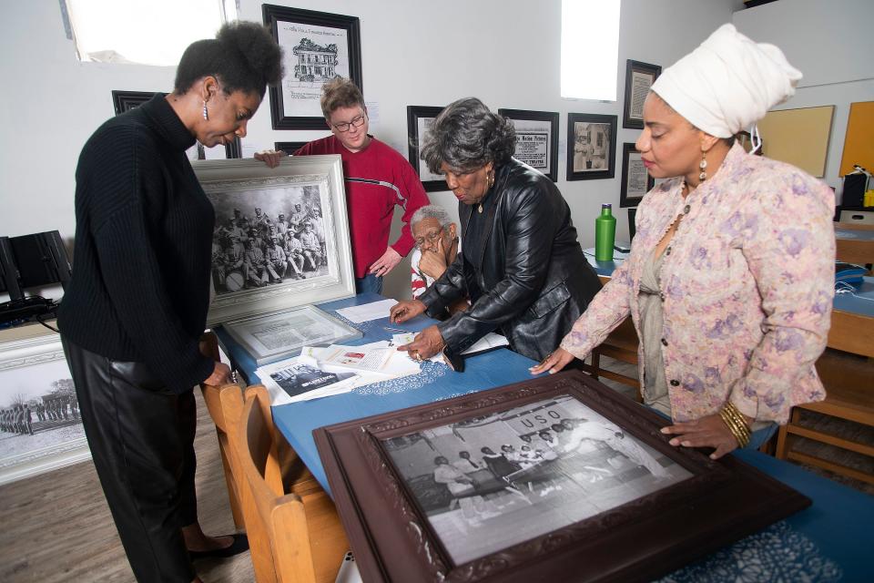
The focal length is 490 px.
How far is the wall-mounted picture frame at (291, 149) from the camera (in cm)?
278.3
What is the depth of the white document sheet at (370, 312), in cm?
196.8
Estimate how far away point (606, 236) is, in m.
2.94
